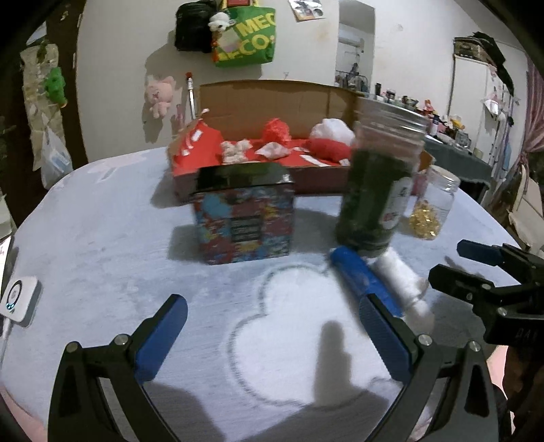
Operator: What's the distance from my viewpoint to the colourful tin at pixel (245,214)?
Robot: 13.6 centimeters
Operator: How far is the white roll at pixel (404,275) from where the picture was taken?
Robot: 12.2 centimeters
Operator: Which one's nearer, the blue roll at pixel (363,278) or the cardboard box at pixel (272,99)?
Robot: The blue roll
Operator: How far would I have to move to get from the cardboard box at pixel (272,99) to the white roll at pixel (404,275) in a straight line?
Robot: 41.3 centimeters
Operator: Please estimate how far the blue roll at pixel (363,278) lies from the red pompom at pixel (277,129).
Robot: 29.5 centimeters
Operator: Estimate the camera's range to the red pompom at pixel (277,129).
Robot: 32.8 centimeters
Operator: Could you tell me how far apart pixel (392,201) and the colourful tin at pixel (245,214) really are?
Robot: 10.6 centimeters
